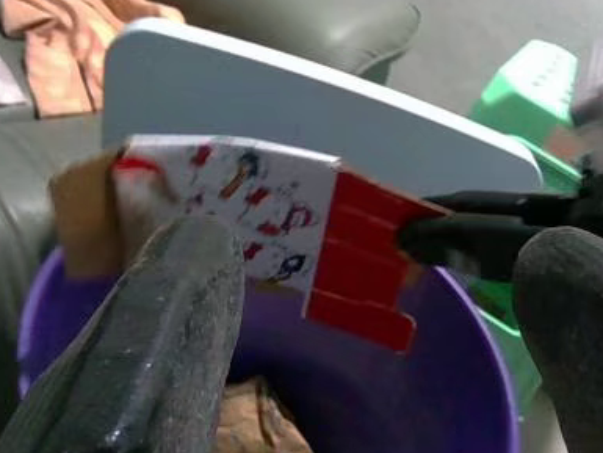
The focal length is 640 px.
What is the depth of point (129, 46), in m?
0.490
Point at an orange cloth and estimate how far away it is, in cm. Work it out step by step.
Position in the image: (68, 11)
Edge pixels: (26, 59), (157, 3)
Size in the image = √((157 - 26)² + (59 - 3)²) = 142 px
True size ≈ 18.7 cm
Depth = focal length × true size / size in the image = 640 × 18.7 / 142 = 84.3 cm
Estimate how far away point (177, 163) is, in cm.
31.1
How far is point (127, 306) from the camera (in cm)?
7.0
